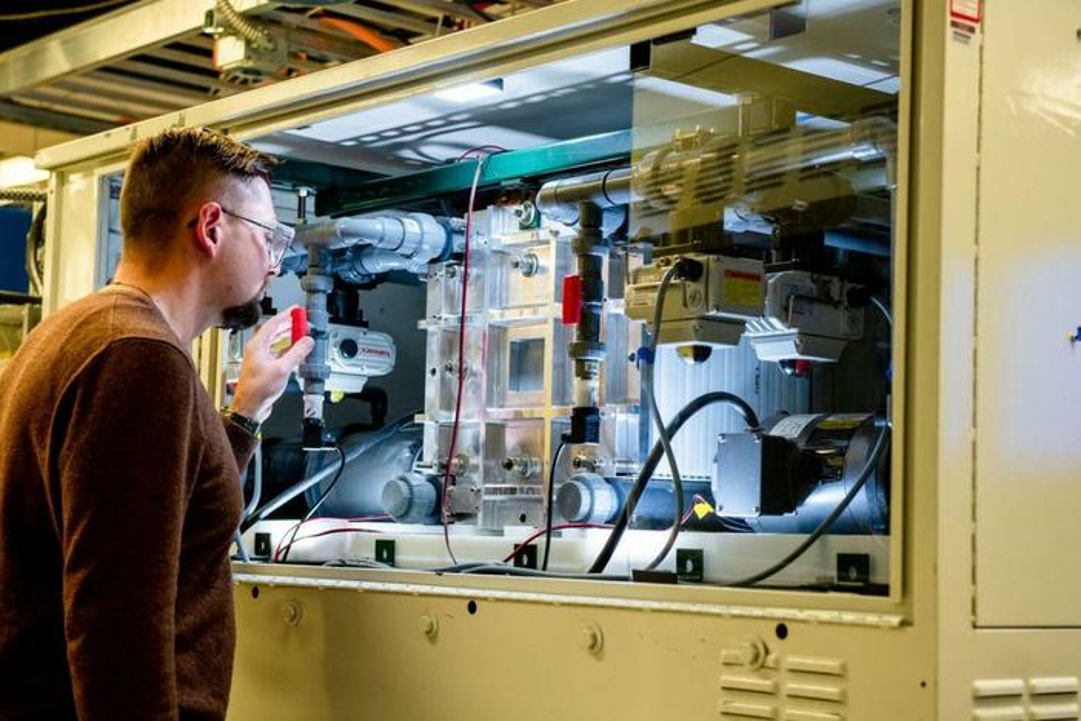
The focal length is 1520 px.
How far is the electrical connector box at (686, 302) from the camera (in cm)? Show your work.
Endpoints: (624, 299), (765, 299)
True span: about 22.4 cm
Span in the image = 765 - 624 = 141 px
Depth = focal length * true span / span in the image = 1520 * 22.4 / 141 = 241.5 cm
